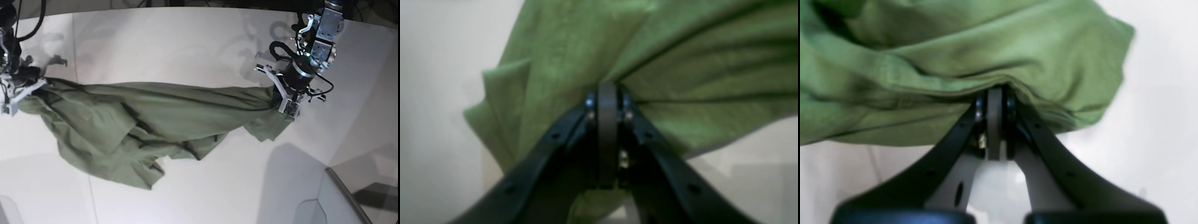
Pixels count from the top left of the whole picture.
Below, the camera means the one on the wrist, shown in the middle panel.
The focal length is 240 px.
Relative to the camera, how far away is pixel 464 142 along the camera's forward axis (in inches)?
5.37

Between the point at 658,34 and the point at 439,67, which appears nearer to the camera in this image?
the point at 658,34

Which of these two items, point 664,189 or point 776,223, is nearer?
point 664,189

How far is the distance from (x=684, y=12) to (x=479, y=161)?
0.426 feet

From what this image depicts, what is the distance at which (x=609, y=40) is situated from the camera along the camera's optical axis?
113 millimetres

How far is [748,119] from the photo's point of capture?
107 mm

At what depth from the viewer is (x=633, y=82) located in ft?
0.374

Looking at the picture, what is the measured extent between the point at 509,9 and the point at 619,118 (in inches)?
3.98

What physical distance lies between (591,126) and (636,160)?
2.2 cm

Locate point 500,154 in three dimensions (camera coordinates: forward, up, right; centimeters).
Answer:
(12.7, -2.3, -5.2)

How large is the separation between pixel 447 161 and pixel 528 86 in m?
0.066

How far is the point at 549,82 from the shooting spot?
118 millimetres

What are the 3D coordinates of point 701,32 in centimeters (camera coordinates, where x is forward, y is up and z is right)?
(10.3, 3.5, 4.5)

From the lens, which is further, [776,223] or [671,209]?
[776,223]

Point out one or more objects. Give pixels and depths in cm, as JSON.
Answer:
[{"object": "t-shirt", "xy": [671, 52], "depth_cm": 10.7}]

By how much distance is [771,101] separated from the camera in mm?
105

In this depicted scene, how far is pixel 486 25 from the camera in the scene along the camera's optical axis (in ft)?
0.476

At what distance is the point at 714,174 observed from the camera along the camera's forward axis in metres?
0.113
